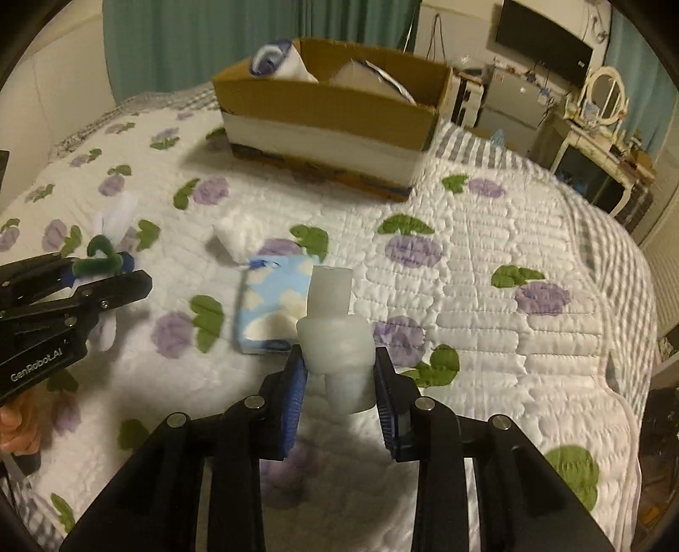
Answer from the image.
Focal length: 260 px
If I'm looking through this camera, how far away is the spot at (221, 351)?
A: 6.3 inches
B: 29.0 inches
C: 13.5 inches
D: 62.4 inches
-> A
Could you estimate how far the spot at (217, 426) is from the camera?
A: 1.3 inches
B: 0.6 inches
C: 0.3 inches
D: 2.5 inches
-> D
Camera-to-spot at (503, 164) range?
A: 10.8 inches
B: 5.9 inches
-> A
